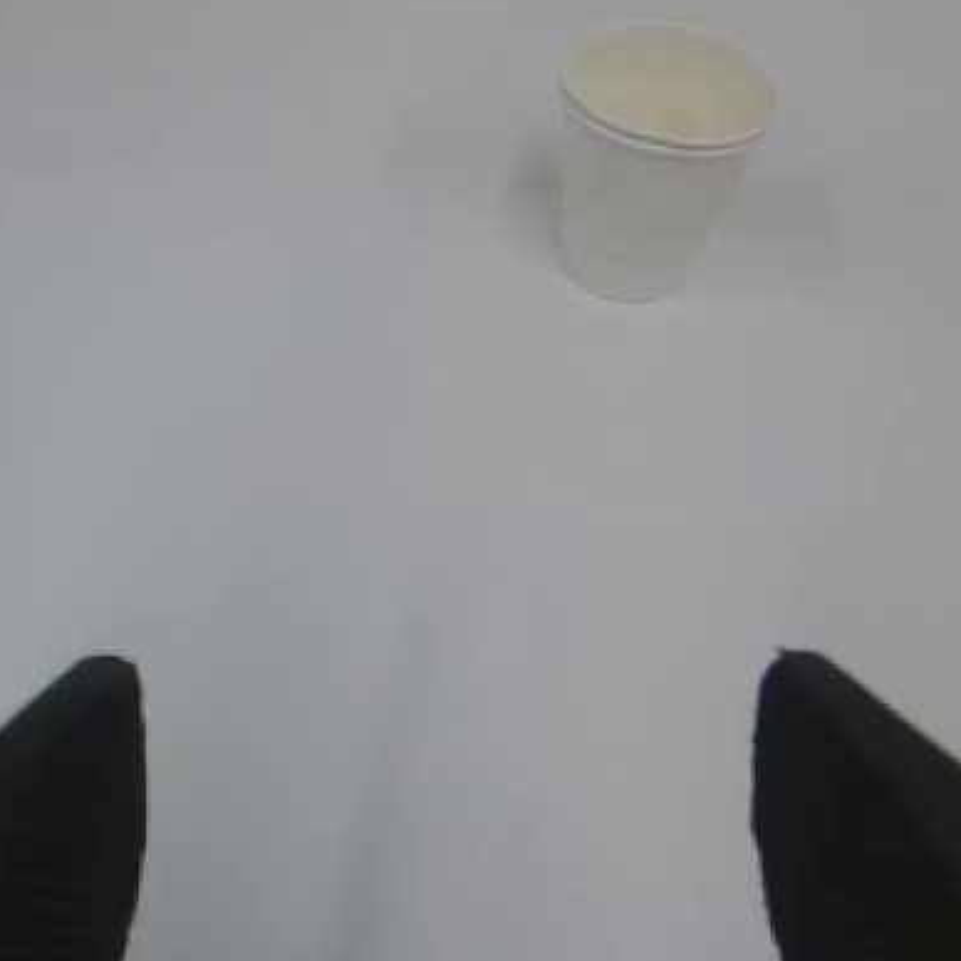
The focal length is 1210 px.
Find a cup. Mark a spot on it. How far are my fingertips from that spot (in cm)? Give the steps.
Where the fingertips would meet: pixel (451, 746), depth ≈ 12.0 cm
Cup: pixel (667, 105), depth ≈ 47.2 cm
Forward = object depth - fingertip depth = 47.2 - 12.0 = 35.2 cm
Right of the fingertips ≈ 9.0 cm
Down from the fingertips ≈ -15.5 cm
Distance = sqrt(forward^2 + right^2 + down^2) = sqrt(35.2^2 + 9.0^2 + (-15.5)^2) = 39.5 cm
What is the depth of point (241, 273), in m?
0.484
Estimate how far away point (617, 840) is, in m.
0.352
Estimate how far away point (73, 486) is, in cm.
41.5
